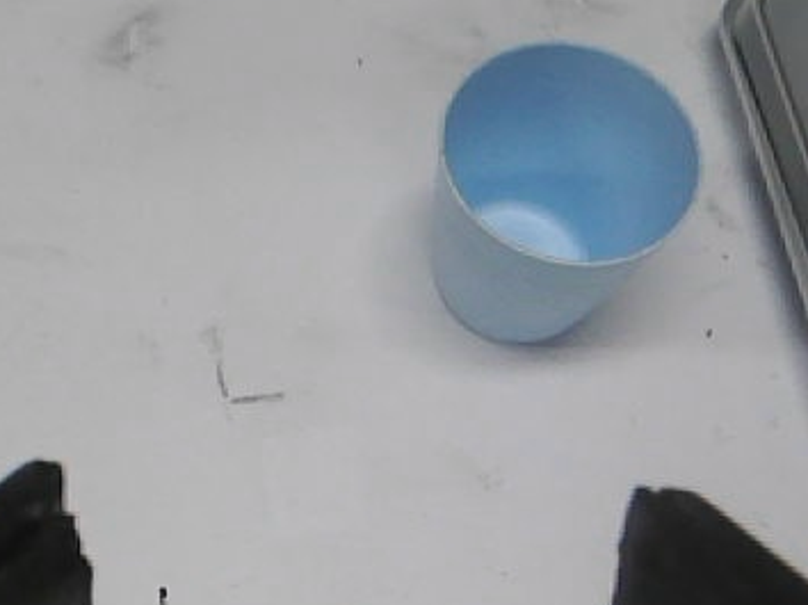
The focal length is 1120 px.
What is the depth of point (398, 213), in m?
0.398
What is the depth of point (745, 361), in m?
0.383
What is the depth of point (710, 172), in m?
0.416
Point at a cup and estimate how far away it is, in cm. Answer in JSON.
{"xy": [567, 170], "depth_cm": 37.8}
